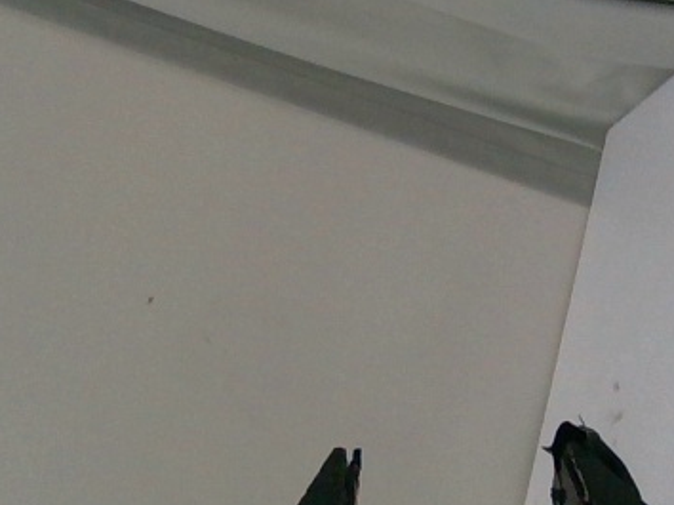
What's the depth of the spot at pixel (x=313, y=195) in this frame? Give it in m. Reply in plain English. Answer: I'd estimate 0.79m.
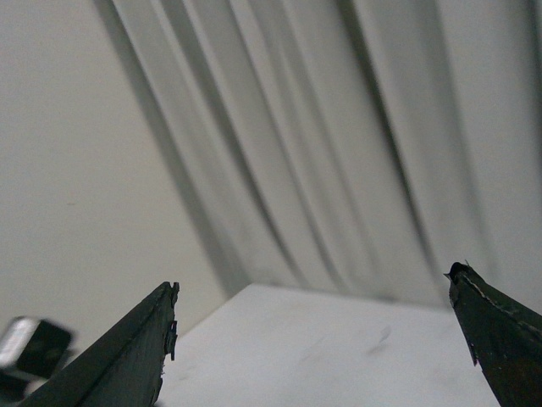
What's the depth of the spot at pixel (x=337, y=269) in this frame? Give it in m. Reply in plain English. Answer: I'd estimate 0.72m.
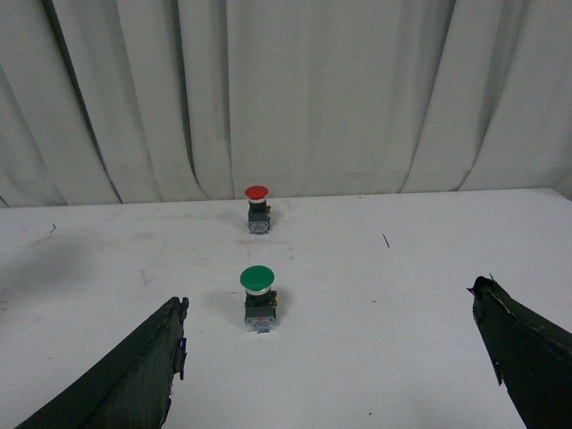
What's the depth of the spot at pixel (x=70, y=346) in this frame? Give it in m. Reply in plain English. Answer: I'd estimate 0.42m.
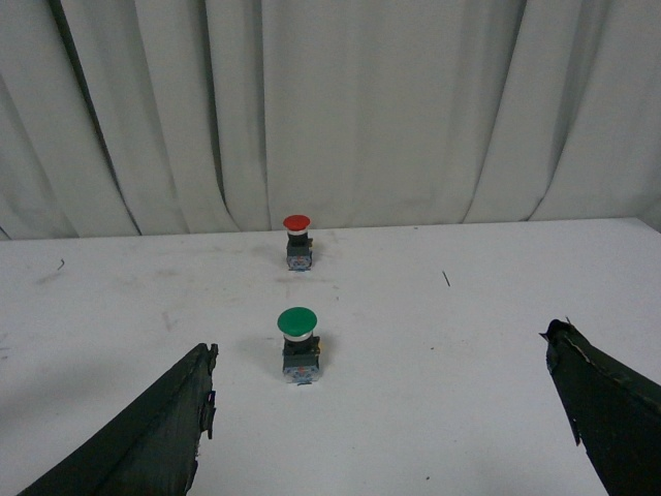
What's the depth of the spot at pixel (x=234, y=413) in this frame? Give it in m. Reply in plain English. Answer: I'd estimate 0.40m.
